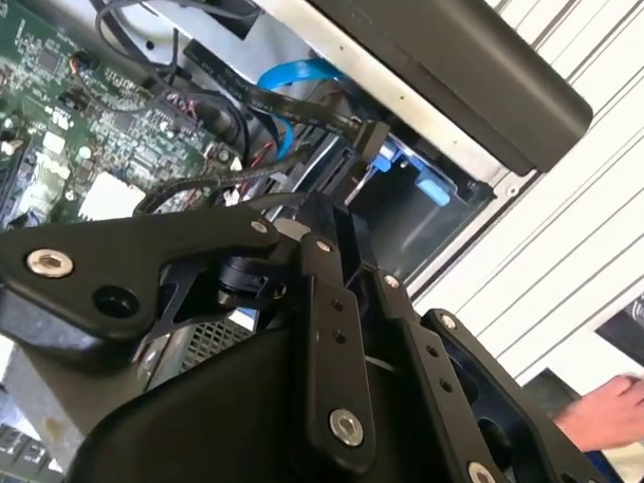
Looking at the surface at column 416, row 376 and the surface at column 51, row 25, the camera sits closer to the surface at column 416, row 376.
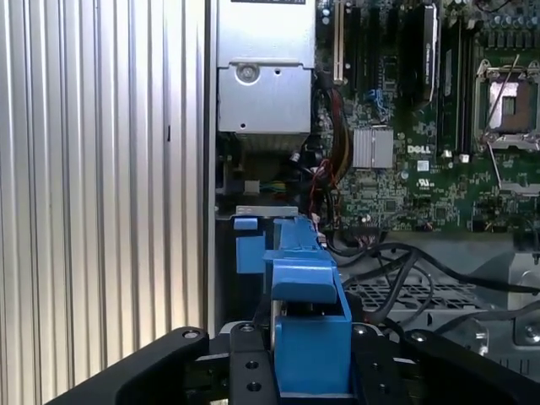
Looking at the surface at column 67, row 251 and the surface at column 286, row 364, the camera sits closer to the surface at column 286, row 364.
